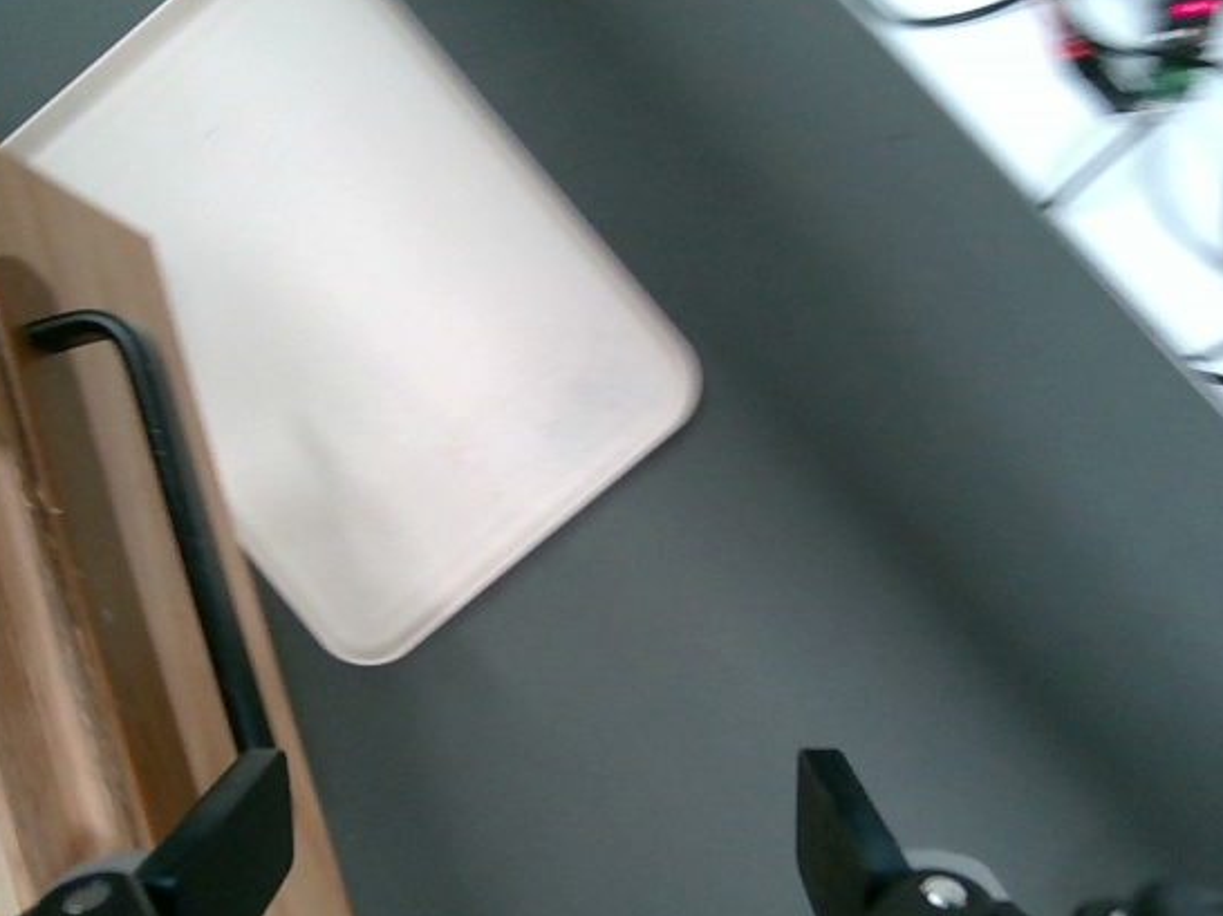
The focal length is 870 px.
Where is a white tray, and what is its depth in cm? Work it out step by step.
Position in the image: (431, 368)
Edges: (127, 38), (541, 538)
Apparent size = √((541 - 127)² + (538 - 38)²) = 649 px
Actual size ≈ 39.4 cm
Distance from the camera = focal length × actual size / apparent size = 870 × 39.4 / 649 = 52.8 cm
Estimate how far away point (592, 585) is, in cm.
51.1
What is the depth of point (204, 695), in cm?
24.6
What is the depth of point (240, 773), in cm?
13.2
